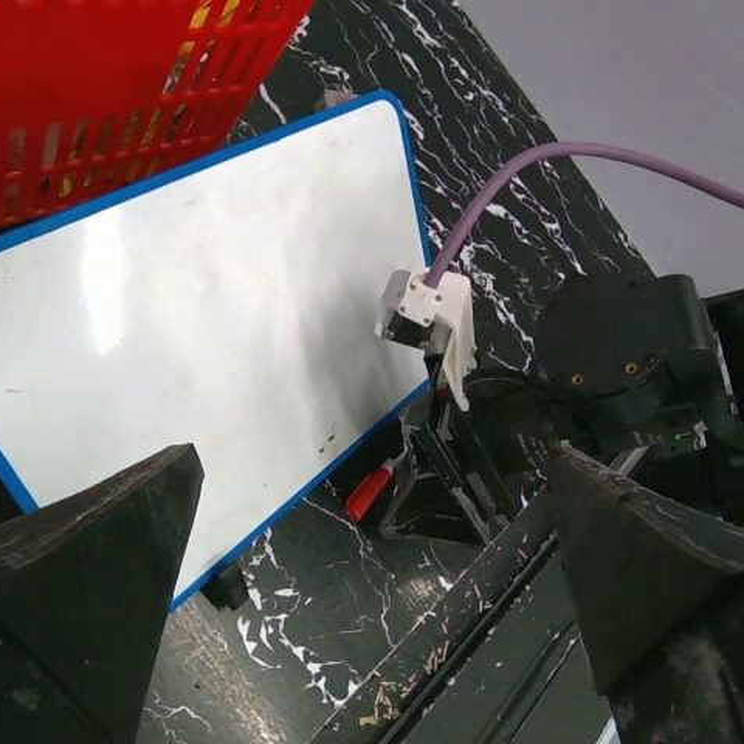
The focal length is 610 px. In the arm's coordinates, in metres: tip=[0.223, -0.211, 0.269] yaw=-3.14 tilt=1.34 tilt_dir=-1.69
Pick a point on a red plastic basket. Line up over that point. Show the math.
Red plastic basket: at (27, 107)
Going straight down, the gripper lands at: (168, 572)
Gap right in the picture ≈ -0.119 m
Gap up in the picture ≈ 0.190 m
Picture right, in the arm's axes = (cos(yaw), sin(yaw)) = (cos(-3.14), sin(-3.14)) = (-1.000, -0.002)
Picture up, in the arm's axes = (-sin(yaw), cos(yaw)) = (0.002, -1.000)
Move = gap right × picture right + gap up × picture up = -0.119 × (-1.000, -0.002) + 0.190 × (0.002, -1.000) = (0.119, -0.190) m
Target = tip + move = (0.223, -0.211) + (0.119, -0.190) = (0.342, -0.401) m
Length of the move = √(0.119² + (-0.190)²) = 0.224 m
Lined up already (within 0.02 m)? 0.224 ≥ 0.02, so no
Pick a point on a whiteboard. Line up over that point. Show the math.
Whiteboard: at (196, 306)
Going straight down, the gripper lands at: (168, 572)
Gap right in the picture ≈ -0.025 m, ignoring height (the point only appears right of the landing spot because of the viewpoint)
Gap up in the picture ≈ 0.114 m
Picture right, in the arm's axes = (cos(yaw), sin(yaw)) = (cos(-3.14), sin(-3.14)) = (-1.000, -0.002)
Picture up, in the arm's axes = (-sin(yaw), cos(yaw)) = (0.002, -1.000)
Move = gap right × picture right + gap up × picture up = -0.025 × (-1.000, -0.002) + 0.114 × (0.002, -1.000) = (0.025, -0.114) m
Target = tip + move = (0.223, -0.211) + (0.025, -0.114) = (0.248, -0.325) m
Length of the move = √(0.025² + (-0.114)²) = 0.117 m
Lined up already (within 0.02 m)? 0.117 ≥ 0.02, so no
